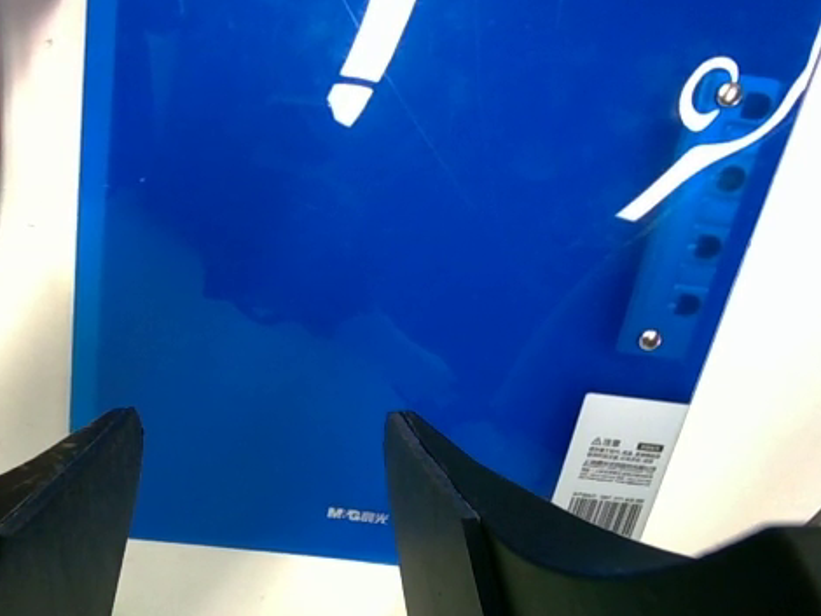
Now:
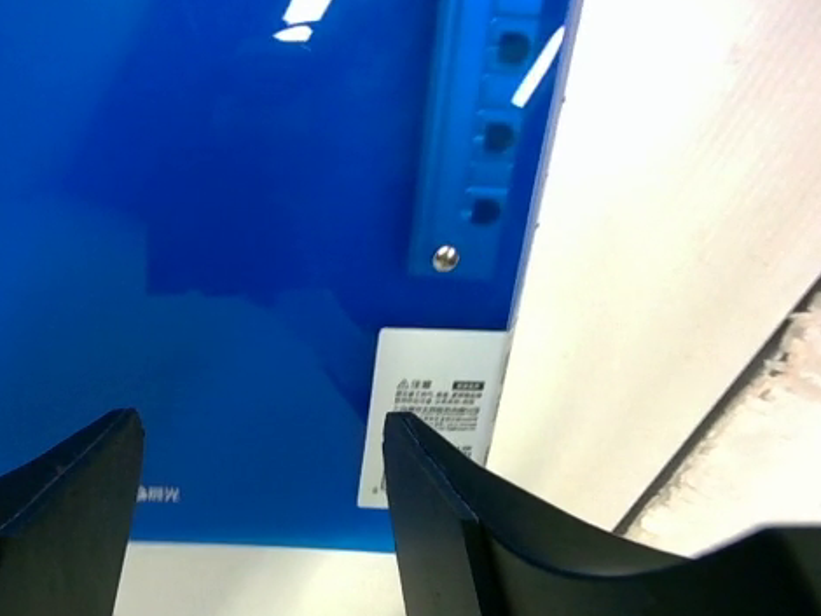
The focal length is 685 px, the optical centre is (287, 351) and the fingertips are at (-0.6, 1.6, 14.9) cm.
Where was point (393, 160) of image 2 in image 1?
[612, 257]
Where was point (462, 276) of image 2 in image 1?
[661, 355]
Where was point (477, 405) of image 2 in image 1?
[655, 465]
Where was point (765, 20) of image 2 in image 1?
out of view
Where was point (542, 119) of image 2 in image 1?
[744, 236]
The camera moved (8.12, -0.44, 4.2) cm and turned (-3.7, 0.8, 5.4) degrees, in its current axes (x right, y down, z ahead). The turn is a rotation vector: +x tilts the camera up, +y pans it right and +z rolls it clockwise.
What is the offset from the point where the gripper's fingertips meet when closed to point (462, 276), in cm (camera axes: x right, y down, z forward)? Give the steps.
Same point in image 1: (661, 355)
Lens distortion: small
Corrected for the turn = (661, 355) rotated by (3.7, -0.8, -5.4) degrees = (647, 276)
Parallax in x = 647 - 462 = 185 px
Pixels from centre = 647 - 287 = 360 px
Depth = (focal length * move right - pixels from centre * move ahead) / parallax = (685 * 8.12 - 360 * 4.2) / 185 = (5562.2 - 1512) / 185 = 4050.2 / 185 = 21.9 cm
Right of the camera = (x - centre x) * depth / focal length = (462 - 287) * 21.9 / 685 = 5.6 cm
Down from the camera = (y - centre y) * depth / focal length = (276 - 351) * 21.9 / 685 = -2.4 cm
Offset = (right, down, depth) - fingertips = (5.6, -2.4, 21.9) - (-0.6, 1.6, 14.9) = (6.2, -4.0, 7.0) cm
Would closing now pinch that exact spot? no
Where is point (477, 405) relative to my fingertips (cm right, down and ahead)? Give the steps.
Same point in image 1: (655, 465)
Lens distortion: small
Corrected for the turn = (655, 465) rotated by (3.7, -0.8, -5.4) degrees = (647, 385)
Parallax in x = 647 - 477 = 170 px
Pixels from centre = 647 - 287 = 360 px
Depth = (focal length * move right - pixels from centre * move ahead) / parallax = (685 * 8.12 - 360 * 4.2) / 170 = (5562.2 - 1512) / 170 = 4050.2 / 170 = 23.8 cm
Right of the camera = (x - centre x) * depth / focal length = (477 - 287) * 23.8 / 685 = 6.6 cm
Down from the camera = (y - centre y) * depth / focal length = (405 - 351) * 23.8 / 685 = 1.9 cm
Offset = (right, down, depth) - fingertips = (6.6, 1.9, 23.8) - (-0.6, 1.6, 14.9) = (7.2, 0.3, 8.9) cm
Would closing now pinch that exact spot? no
